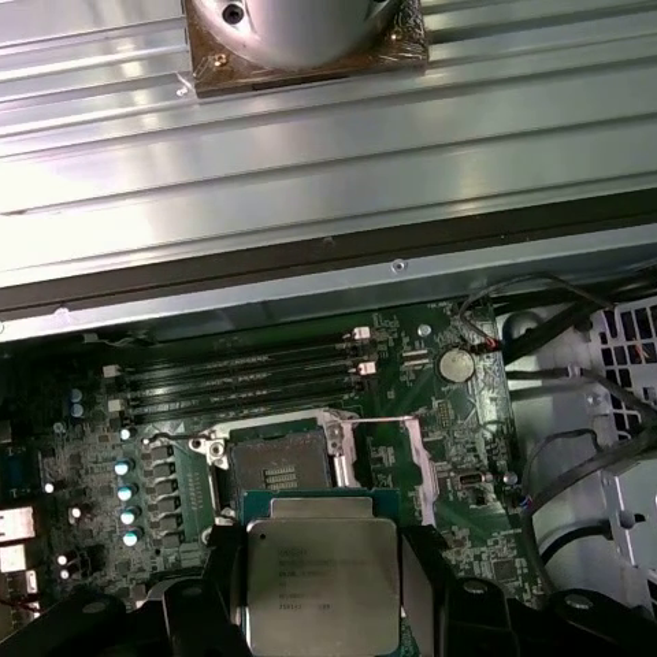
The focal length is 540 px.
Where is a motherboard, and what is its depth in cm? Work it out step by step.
Pixel: (140, 445)
Edges: (6, 498), (517, 449)
Apparent size = sqrt((517 - 6)**2 + (498 - 449)**2) = 513 px
Actual size ~ 30.0 cm
Depth = focal length * actual size / apparent size = 540 * 30.0 / 513 = 31.6 cm
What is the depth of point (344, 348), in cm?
32.5
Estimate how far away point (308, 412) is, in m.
0.325
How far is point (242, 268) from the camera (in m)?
0.182
